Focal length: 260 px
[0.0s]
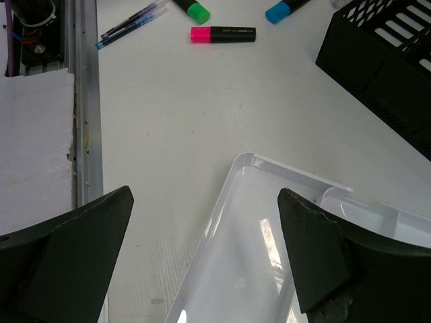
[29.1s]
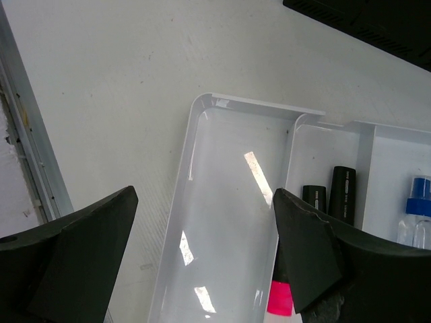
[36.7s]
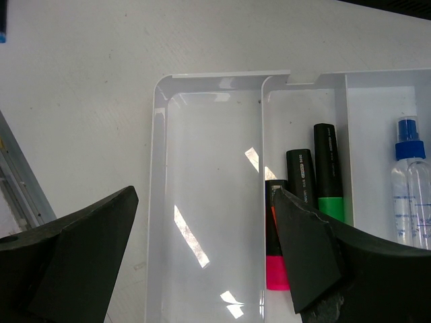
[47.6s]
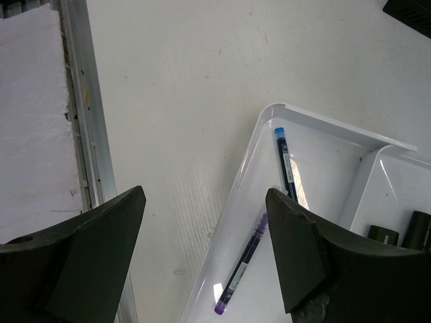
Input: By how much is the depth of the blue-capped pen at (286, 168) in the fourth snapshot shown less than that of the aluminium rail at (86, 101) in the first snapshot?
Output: 15.4 cm
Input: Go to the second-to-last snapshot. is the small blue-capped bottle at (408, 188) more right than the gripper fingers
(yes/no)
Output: yes
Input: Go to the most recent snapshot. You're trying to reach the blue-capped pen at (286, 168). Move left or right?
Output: right
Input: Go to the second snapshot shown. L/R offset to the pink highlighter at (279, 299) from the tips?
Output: 7.0 cm right
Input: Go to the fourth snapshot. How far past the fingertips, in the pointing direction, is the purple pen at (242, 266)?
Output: 0.8 cm
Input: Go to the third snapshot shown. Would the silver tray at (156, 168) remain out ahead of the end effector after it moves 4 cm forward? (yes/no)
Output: yes
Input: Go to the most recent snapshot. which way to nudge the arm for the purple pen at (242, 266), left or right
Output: right
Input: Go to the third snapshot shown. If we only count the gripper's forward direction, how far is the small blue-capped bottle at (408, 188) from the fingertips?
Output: 5.4 cm
